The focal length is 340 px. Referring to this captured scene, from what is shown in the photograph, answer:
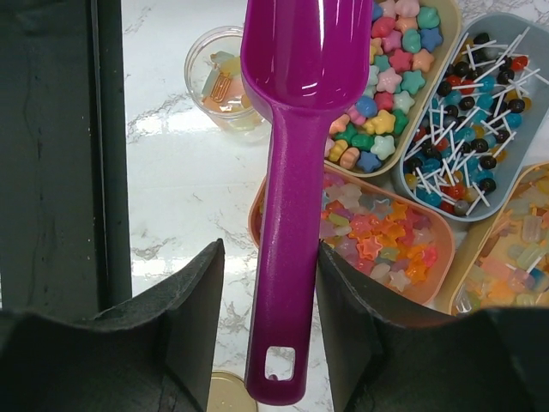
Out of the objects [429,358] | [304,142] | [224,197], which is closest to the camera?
[429,358]

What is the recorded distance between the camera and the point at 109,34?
37.5cm

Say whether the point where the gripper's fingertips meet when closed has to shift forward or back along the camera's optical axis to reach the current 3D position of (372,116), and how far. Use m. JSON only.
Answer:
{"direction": "forward", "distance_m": 0.179}

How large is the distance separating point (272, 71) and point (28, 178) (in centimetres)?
35.1

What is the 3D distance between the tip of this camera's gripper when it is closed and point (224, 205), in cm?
22.3

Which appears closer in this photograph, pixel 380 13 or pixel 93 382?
pixel 93 382

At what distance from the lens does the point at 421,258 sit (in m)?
0.34

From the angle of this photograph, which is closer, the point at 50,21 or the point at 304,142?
the point at 304,142

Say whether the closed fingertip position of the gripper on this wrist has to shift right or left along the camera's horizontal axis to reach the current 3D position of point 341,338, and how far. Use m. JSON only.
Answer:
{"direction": "right", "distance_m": 0.021}

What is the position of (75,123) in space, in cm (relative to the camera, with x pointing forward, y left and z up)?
(37.4, 22.3, 9.4)

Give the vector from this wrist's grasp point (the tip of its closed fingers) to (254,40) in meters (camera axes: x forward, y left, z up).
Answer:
(0.006, 0.007, 0.098)

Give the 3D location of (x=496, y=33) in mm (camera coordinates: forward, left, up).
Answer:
(321, -216, 167)

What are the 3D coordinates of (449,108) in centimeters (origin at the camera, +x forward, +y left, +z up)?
(33.1, -17.6, 9.8)

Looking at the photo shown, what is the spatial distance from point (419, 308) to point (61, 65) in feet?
1.45

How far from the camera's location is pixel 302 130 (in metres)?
0.13

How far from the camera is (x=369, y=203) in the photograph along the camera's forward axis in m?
0.33

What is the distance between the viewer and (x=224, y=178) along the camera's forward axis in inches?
14.36

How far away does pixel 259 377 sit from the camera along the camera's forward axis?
0.12m

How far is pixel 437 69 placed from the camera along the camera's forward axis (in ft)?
1.01

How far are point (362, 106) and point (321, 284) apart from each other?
241 mm

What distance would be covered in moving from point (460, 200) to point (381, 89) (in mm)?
132

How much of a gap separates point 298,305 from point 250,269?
24.7 centimetres

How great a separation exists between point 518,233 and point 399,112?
0.17m

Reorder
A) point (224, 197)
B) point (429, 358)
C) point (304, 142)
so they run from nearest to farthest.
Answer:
point (429, 358), point (304, 142), point (224, 197)

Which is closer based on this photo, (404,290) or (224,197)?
(404,290)

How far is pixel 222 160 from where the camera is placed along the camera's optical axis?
1.197 ft

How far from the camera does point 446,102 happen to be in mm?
335
